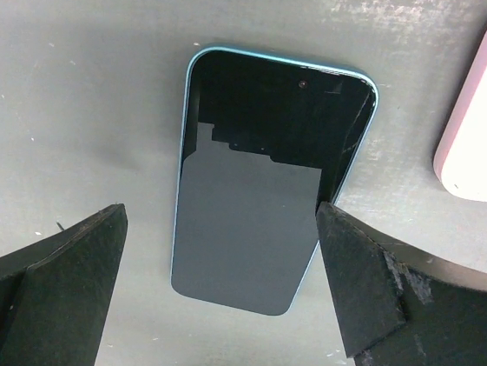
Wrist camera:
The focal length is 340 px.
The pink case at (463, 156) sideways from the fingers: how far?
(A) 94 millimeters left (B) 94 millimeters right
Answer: (B)
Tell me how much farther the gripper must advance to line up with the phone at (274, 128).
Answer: 19 millimeters.
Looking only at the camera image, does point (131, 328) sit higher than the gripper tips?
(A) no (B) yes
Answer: (A)
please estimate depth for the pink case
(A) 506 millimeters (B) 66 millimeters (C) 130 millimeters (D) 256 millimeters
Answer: (C)
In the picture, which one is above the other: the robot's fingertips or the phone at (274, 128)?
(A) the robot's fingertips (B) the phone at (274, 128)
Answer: (B)
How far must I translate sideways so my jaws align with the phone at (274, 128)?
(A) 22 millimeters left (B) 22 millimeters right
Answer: (B)
